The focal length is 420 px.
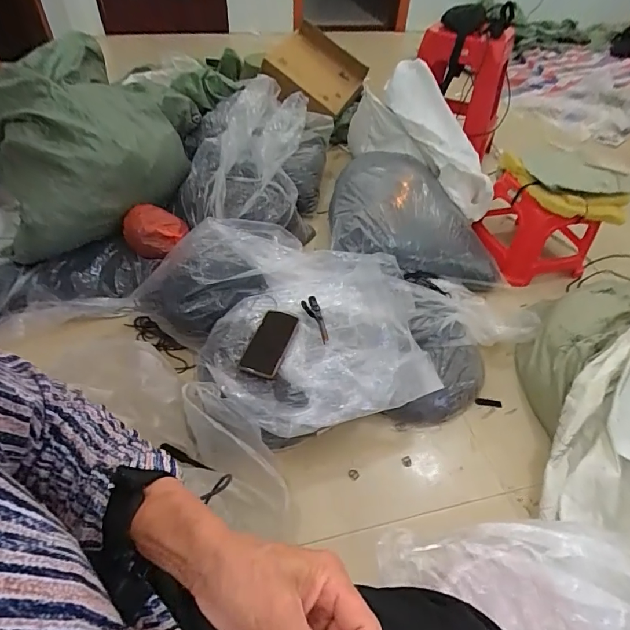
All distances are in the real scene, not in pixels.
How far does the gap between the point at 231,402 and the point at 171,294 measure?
1.153 ft

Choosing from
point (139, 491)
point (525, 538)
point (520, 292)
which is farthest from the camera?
point (520, 292)

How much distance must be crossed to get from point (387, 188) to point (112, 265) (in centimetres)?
87.3

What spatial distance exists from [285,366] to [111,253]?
0.672 meters

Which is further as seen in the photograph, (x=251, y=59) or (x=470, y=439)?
(x=251, y=59)

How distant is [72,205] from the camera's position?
1154 millimetres

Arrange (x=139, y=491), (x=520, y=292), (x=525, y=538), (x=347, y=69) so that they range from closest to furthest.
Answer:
(x=139, y=491)
(x=525, y=538)
(x=520, y=292)
(x=347, y=69)

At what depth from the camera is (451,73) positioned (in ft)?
5.887

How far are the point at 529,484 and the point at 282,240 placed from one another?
845 mm

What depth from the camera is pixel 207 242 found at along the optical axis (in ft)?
3.434

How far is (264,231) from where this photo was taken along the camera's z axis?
116.0 cm

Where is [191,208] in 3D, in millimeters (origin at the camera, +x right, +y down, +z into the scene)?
(-380, -328, 1297)

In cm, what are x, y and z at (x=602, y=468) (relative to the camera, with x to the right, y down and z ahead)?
(51.8, 27.6, 75.7)

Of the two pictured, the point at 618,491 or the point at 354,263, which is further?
the point at 354,263

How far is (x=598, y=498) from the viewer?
2.544ft

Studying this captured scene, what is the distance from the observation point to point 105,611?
233 millimetres

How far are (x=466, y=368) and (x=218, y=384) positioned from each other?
0.573 m

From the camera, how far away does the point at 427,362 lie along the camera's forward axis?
87.0cm

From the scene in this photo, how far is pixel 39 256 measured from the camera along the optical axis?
119.6cm

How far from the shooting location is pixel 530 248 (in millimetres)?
1294

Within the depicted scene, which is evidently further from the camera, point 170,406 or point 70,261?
point 70,261

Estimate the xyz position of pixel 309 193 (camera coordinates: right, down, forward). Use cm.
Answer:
(-1.9, -42.9, 148.5)

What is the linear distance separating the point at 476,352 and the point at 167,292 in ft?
2.491
